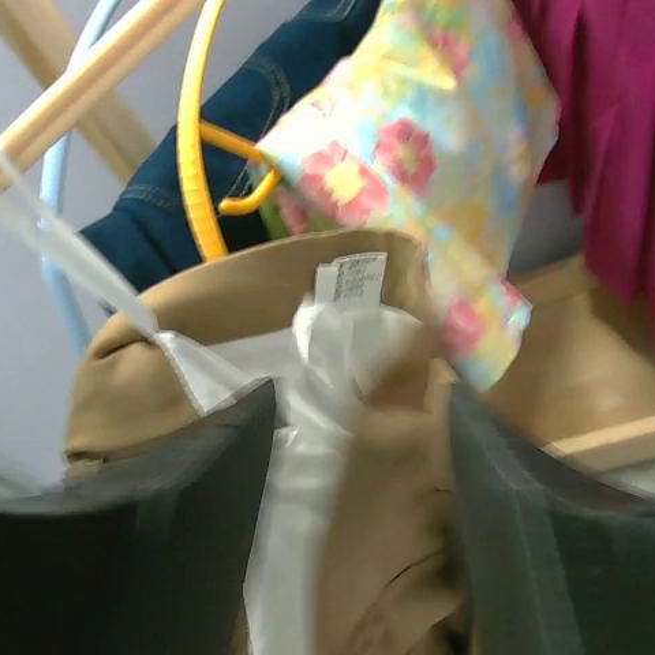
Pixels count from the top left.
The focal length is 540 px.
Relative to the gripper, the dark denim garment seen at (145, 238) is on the left.
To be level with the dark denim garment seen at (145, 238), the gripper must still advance 5.0 inches.
